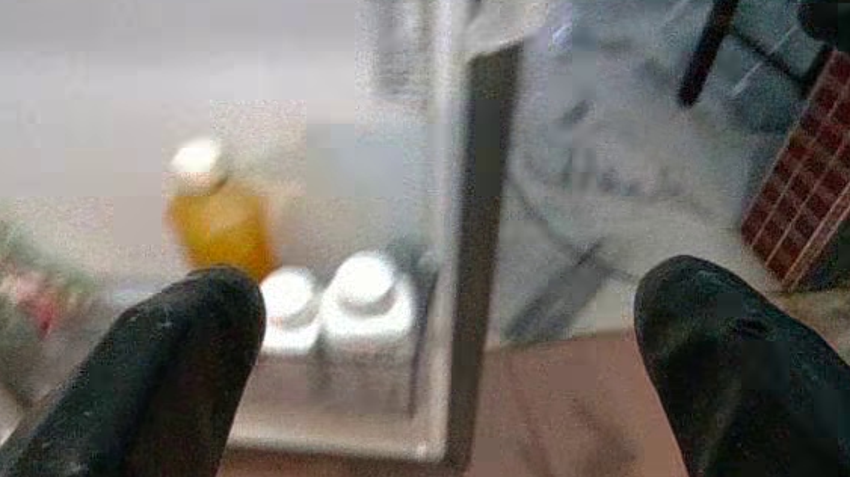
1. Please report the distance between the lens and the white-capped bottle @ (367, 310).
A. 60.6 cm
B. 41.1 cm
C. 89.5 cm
B
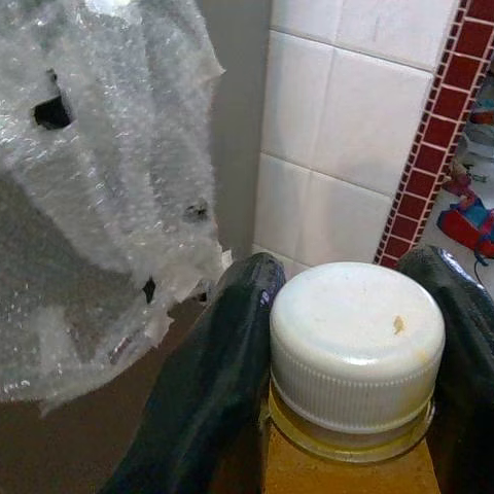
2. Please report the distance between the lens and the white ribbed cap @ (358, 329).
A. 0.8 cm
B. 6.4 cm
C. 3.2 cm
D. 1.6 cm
B
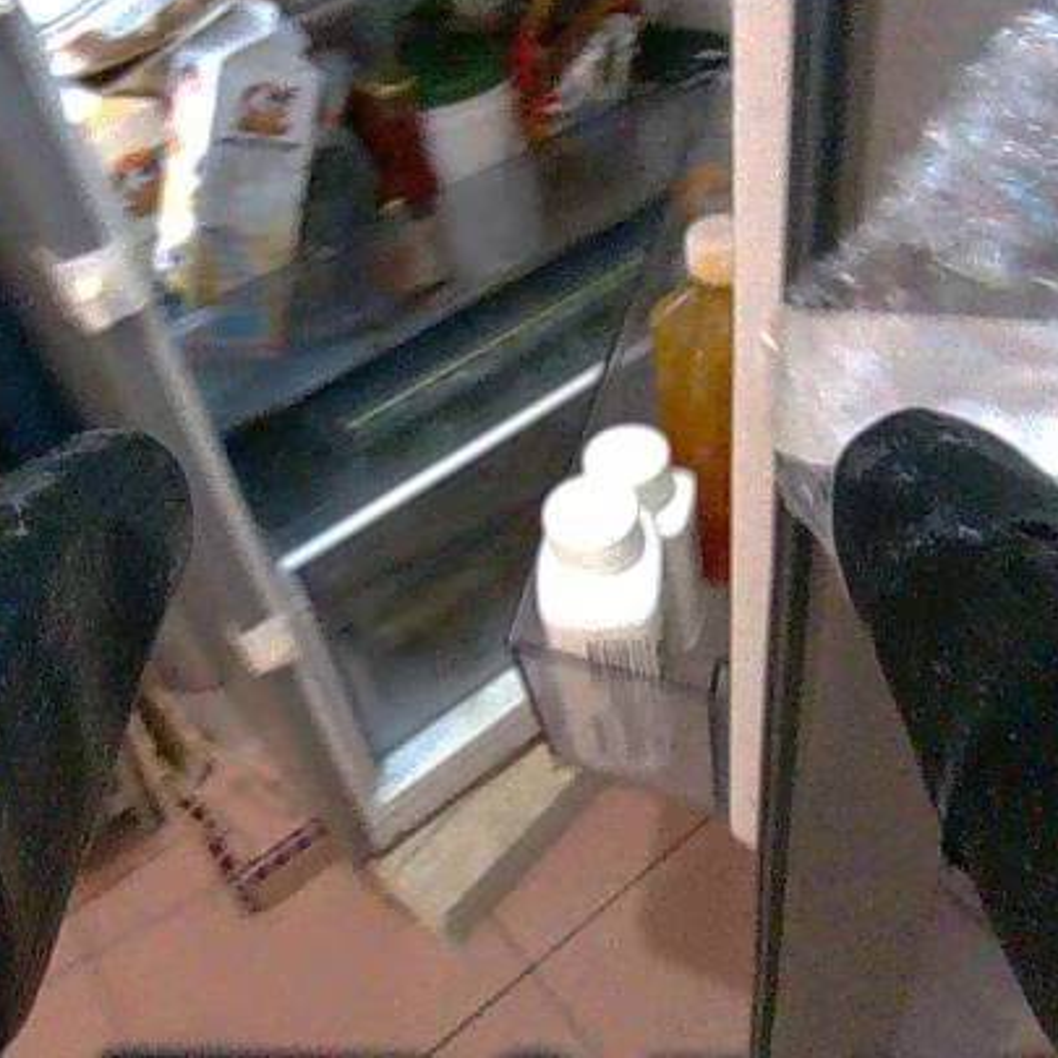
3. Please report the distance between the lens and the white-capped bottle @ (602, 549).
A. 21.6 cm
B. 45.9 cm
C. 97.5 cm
B
